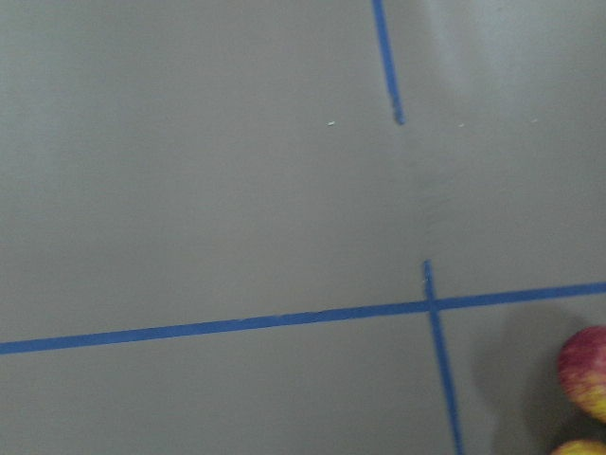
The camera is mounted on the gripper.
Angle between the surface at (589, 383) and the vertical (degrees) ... 20
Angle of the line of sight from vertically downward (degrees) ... 9
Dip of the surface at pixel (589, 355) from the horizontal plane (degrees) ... 79
